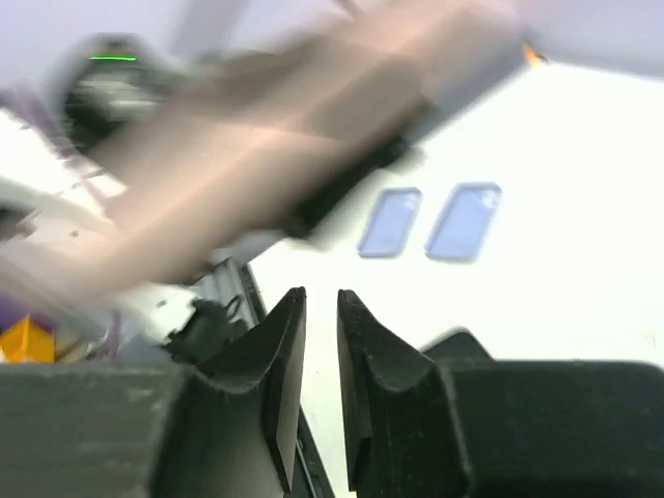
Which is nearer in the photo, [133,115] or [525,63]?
[133,115]

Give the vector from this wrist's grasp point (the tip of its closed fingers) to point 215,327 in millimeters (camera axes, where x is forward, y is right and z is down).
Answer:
(366, -142, 82)

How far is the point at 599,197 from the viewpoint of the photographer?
52.2cm

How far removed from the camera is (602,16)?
2.108 ft

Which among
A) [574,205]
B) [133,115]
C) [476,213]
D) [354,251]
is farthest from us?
[354,251]

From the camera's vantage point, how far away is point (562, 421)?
31mm

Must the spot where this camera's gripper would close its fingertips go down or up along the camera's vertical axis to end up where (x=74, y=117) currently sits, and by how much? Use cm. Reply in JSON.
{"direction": "up", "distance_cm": 8.2}

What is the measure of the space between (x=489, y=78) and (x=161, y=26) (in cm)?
61.3

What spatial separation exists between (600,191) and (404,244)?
0.877 ft

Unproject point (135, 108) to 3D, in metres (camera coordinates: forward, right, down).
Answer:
(0.191, -0.092, -0.066)

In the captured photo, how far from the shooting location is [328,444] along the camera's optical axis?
0.462 metres

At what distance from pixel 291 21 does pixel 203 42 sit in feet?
0.465

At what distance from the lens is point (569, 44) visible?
2.396ft

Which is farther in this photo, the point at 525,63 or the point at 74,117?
the point at 525,63

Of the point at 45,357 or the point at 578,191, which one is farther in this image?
the point at 45,357

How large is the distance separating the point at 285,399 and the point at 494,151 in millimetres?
691

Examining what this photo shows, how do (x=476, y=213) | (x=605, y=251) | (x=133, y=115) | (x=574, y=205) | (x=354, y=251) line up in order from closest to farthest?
(x=133, y=115) → (x=605, y=251) → (x=574, y=205) → (x=476, y=213) → (x=354, y=251)

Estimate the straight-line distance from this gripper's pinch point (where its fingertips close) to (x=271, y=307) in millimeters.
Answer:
533

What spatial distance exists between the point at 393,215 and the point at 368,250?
8.0cm

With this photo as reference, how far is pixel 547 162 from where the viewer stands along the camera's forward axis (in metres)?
0.608

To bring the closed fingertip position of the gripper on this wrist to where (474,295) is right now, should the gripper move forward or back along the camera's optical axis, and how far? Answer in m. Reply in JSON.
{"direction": "forward", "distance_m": 0.359}

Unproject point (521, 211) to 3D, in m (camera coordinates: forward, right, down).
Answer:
(0.566, 0.267, -0.051)

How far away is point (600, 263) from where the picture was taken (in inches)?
18.17

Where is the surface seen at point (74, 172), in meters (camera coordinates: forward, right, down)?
(0.297, -0.188, -0.055)

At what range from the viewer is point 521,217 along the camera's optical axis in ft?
1.833

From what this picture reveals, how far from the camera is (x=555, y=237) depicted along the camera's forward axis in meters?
0.512

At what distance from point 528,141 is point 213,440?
728 millimetres
